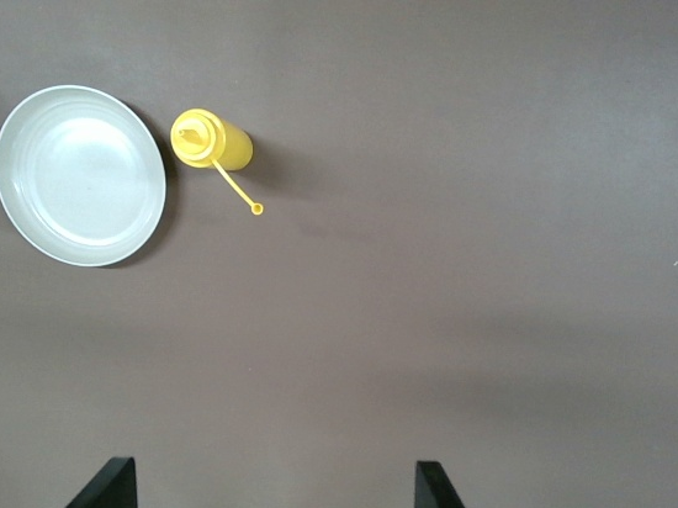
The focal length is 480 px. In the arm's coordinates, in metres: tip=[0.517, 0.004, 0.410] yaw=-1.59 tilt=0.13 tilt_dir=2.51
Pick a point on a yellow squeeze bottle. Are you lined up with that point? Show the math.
Yellow squeeze bottle: pixel (205, 141)
Spot straight below the gripper: (323, 273)
Offset right in the image ≈ -0.093 m
Offset up in the image ≈ 0.135 m
Image right, in the arm's axes = (cos(yaw), sin(yaw)) = (cos(-1.59), sin(-1.59)) = (-0.019, -1.000)
Image up, in the arm's axes = (-sin(yaw), cos(yaw)) = (1.000, -0.019)
Move = offset right · image right + offset up · image up = -0.093 · (-0.019, -1.000) + 0.135 · (1.000, -0.019) = (0.137, 0.090) m
Goal = tip + move = (0.517, 0.004) + (0.137, 0.090) = (0.654, 0.094) m
Distance to move = √(0.137² + 0.090²) = 0.164 m
Lined up (within 0.02 m)? 0.164 ≥ 0.02, so no
